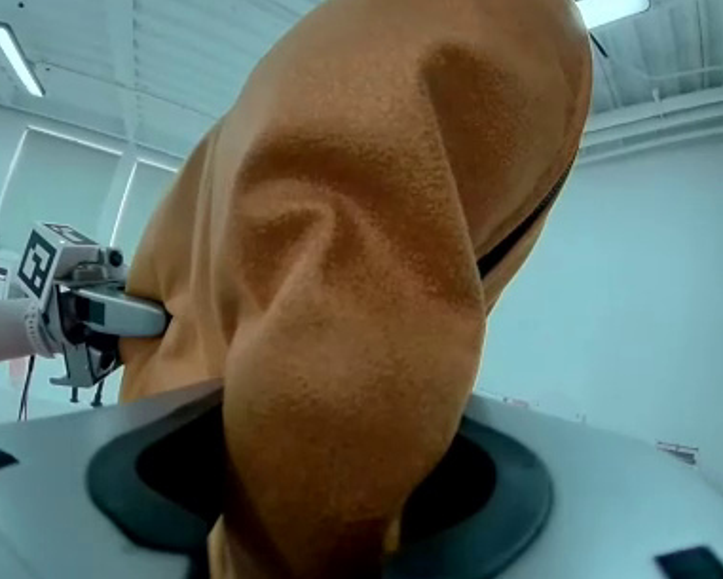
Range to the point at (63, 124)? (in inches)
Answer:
88.4in
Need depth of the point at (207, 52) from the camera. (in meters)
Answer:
1.622m
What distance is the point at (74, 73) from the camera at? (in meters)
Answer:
1.588m
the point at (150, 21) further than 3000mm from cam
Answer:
No
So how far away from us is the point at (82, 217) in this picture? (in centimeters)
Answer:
277.0cm
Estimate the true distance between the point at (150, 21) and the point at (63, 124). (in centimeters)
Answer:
274.2cm
